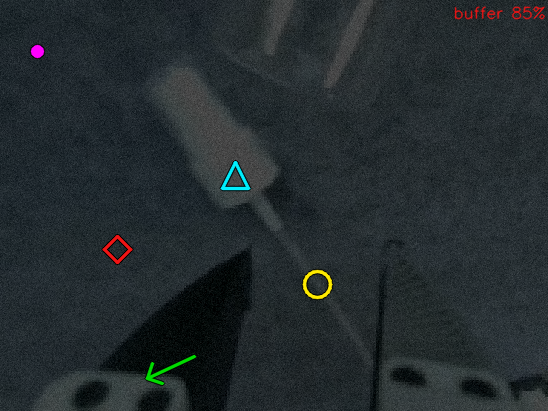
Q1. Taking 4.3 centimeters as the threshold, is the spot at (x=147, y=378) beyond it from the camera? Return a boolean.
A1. true

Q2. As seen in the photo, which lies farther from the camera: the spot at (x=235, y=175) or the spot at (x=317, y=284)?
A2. The spot at (x=317, y=284) is further away.

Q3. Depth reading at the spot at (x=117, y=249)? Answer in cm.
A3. Around 14.6 centimeters.

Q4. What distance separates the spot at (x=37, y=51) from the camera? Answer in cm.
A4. It's 11.2 centimeters away.

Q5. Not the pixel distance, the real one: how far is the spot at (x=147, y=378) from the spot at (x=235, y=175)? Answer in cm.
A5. About 6.1 centimeters, straight-line.

